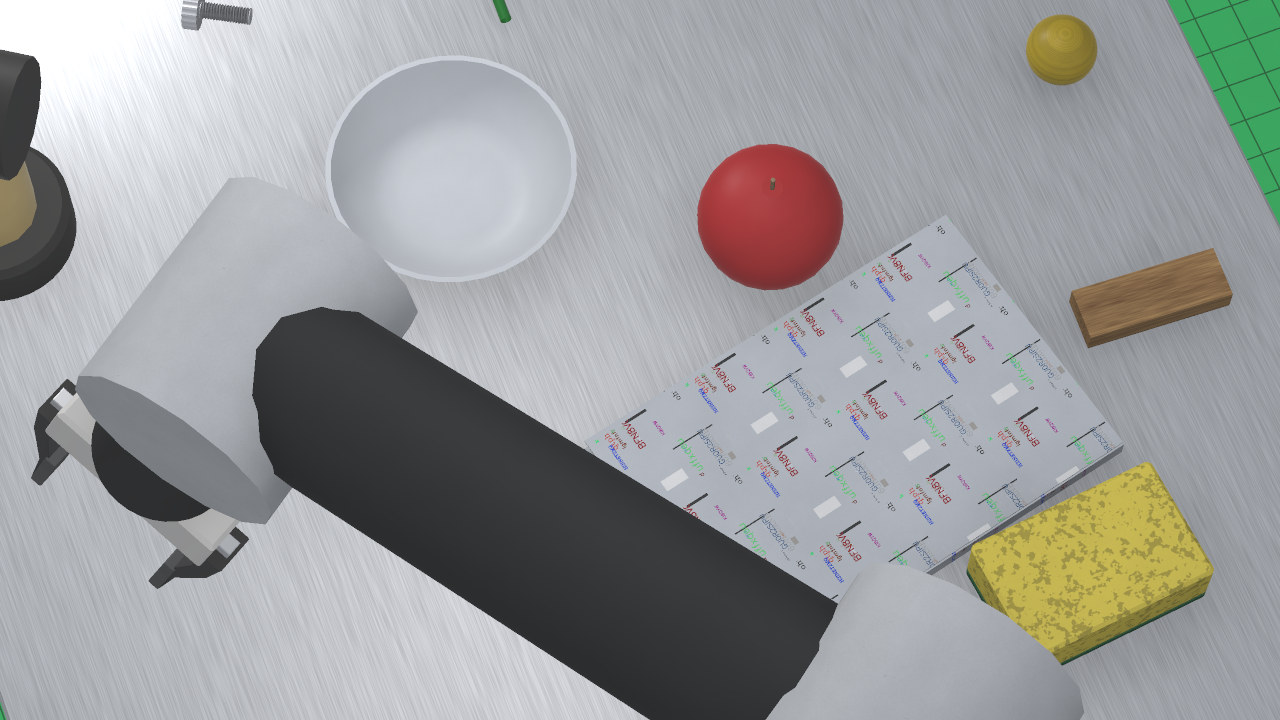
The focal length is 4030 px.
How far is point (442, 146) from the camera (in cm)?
224.3
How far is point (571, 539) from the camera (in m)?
1.654
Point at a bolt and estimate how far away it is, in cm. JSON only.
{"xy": [213, 12], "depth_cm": 226.3}
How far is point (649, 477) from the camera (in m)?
2.157
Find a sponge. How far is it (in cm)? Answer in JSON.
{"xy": [1093, 565], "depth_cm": 211.1}
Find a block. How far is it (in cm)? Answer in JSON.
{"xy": [1150, 298], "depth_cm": 219.6}
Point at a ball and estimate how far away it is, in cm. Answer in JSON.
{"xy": [1061, 49], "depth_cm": 223.0}
